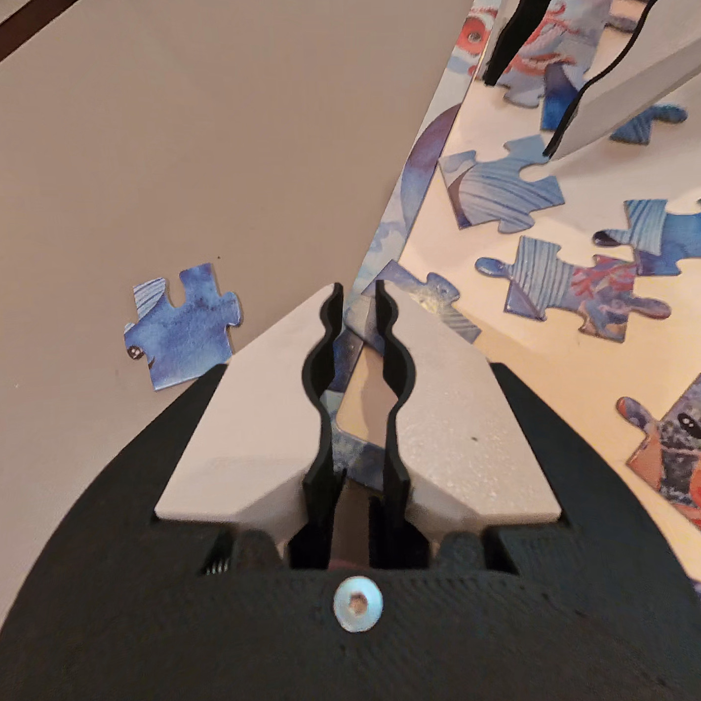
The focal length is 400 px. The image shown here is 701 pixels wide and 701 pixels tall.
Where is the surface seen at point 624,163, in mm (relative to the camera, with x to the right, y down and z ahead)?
(119, -82, 165)

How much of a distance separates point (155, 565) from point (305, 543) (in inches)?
3.84

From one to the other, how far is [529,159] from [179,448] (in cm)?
17.6

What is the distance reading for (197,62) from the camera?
18.8 cm

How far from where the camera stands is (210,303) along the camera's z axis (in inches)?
6.55

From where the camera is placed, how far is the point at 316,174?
174 millimetres

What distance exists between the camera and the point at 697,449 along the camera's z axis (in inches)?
5.67

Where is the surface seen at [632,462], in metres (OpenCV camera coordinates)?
(0.103, 0.040, 0.145)

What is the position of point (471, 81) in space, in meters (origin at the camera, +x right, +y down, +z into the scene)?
(0.057, -0.126, 0.177)

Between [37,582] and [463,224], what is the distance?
0.542ft

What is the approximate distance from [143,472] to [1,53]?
25.5 cm

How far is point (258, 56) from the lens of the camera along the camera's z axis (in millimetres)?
187

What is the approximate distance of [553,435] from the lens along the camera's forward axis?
0.250 ft

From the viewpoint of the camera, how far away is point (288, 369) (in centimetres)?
9.3

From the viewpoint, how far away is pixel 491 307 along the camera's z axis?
0.521ft

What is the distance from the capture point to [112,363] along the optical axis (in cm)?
16.5

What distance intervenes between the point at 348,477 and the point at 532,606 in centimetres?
10.5

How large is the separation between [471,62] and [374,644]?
8.72 inches
